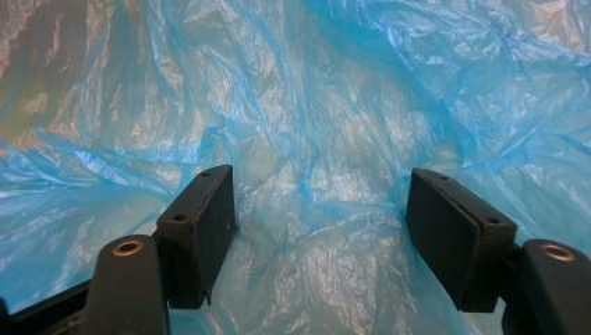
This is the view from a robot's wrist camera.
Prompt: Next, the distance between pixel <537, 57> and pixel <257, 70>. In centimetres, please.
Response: My estimate is 13.9 centimetres.

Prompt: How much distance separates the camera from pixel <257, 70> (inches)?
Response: I'd estimate 5.7 inches.

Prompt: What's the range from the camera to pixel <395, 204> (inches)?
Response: Roughly 4.1 inches from the viewpoint.

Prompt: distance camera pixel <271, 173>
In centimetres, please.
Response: About 11.4 centimetres from the camera.

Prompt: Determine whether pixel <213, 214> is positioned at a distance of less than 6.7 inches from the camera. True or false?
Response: true

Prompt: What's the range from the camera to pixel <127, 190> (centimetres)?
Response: The camera is 11.4 centimetres from pixel <127, 190>.

